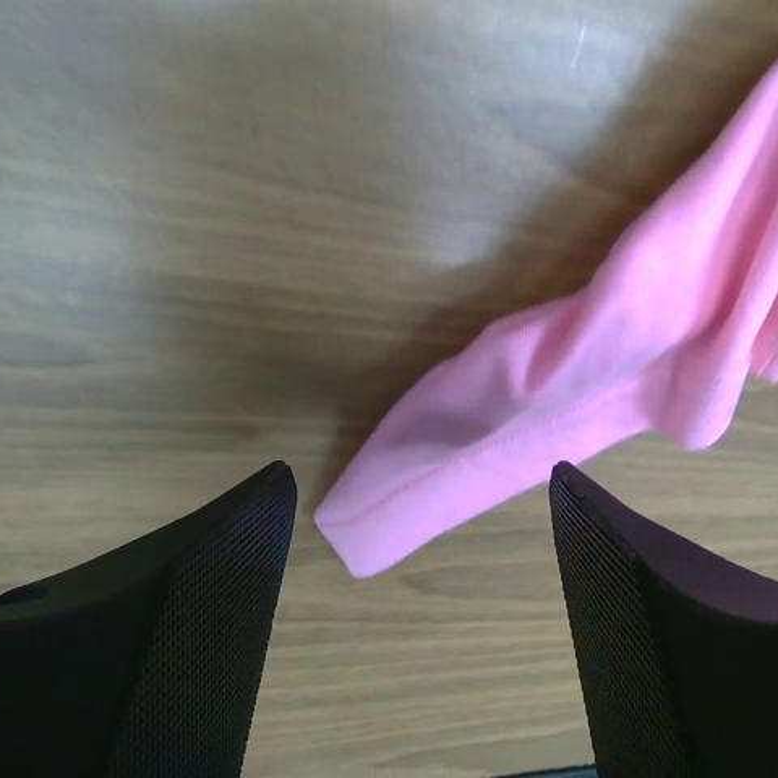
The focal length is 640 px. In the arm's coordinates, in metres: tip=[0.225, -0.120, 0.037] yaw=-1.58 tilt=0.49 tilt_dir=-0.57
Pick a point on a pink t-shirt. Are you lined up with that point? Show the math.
Pink t-shirt: pixel (684, 326)
Where the gripper would land: (404, 447)
Offset right in the picture ~ 0.067 m
Offset up in the picture ~ 0.031 m
Picture right, in the arm's axes = (cos(yaw), sin(yaw)) = (cos(-1.58), sin(-1.58)) = (-0.009, -1.000)
Picture up, in the arm's axes = (-sin(yaw), cos(yaw)) = (1.000, -0.009)
Move = offset right * picture right + offset up * picture up = 0.067 * (-0.009, -1.000) + 0.031 * (1.000, -0.009) = (0.030, -0.067) m
Goal = tip + move = (0.225, -0.120) + (0.030, -0.067) = (0.255, -0.187) m
Length of the move = sqrt(0.030**2 + (-0.067)**2) = 0.073 m
Lined up (within 0.02 m)? 0.073 >= 0.02, so no
